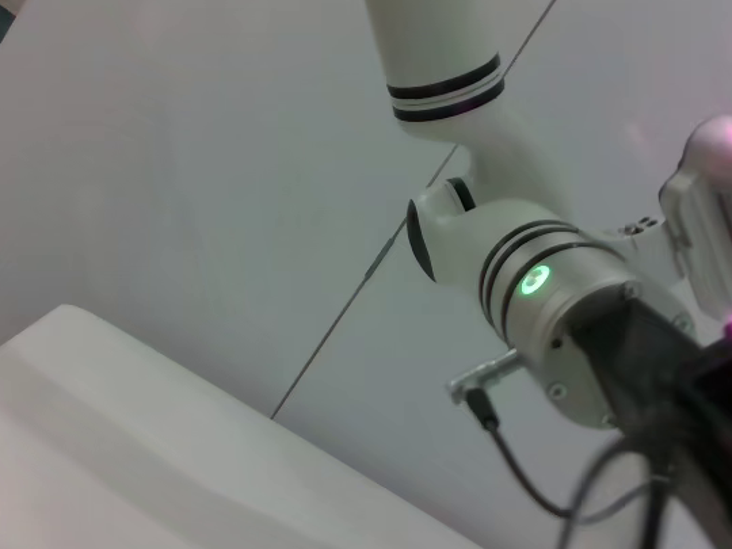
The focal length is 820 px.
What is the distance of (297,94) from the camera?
30.09 inches

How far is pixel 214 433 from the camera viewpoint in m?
0.66

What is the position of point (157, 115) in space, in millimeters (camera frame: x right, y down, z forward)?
(-191, -145, 763)

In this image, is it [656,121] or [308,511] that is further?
[656,121]

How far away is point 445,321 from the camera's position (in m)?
0.80

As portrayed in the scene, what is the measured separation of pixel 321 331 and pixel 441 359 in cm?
12.1

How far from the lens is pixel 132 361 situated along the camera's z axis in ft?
2.26

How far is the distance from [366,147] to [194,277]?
204mm

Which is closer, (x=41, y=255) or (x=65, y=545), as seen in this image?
(x=65, y=545)

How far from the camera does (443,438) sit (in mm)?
812

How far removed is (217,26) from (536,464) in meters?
0.52

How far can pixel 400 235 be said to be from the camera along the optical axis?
0.79 meters

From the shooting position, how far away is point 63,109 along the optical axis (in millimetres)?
759

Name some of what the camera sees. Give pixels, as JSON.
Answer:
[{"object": "thin frame wire", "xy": [560, 510]}]

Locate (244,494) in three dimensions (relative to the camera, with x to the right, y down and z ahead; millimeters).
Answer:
(-87, 158, 589)

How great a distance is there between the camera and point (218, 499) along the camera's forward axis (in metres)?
0.56

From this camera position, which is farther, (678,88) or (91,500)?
(678,88)

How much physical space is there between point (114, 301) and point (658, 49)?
0.56 metres
